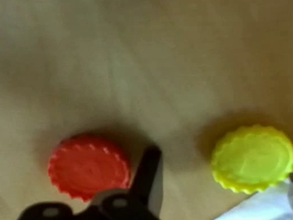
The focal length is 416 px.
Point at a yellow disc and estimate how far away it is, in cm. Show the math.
Pixel: (254, 159)
Endpoints: (212, 175), (291, 143)
Size in pixels = sqrt((291 - 212)^2 + (175 - 143)^2) = 85 px
Real size ≈ 3.2 cm
Distance from the camera = focal length * real size / size in pixels = 416 * 3.2 / 85 = 15.7 cm
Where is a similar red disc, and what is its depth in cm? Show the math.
Pixel: (89, 168)
Endpoints: (50, 179), (126, 153)
Size in pixels = sqrt((126 - 50)^2 + (179 - 153)^2) = 80 px
Real size ≈ 3.2 cm
Distance from the camera = focal length * real size / size in pixels = 416 * 3.2 / 80 = 16.6 cm
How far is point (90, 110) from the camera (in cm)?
14.9
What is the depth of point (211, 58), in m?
0.14
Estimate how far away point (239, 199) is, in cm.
17.9
